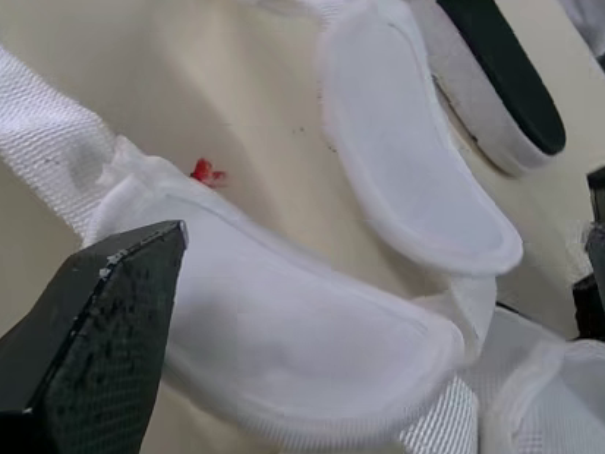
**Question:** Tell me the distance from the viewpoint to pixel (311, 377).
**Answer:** 105 mm.

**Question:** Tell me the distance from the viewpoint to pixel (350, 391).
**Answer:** 103 mm.

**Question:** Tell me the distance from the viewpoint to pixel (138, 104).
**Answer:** 148 mm.

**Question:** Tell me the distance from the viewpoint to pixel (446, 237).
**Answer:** 151 mm.

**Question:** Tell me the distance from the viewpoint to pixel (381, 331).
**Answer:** 118 mm.

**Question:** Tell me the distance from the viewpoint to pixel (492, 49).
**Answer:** 288 mm.

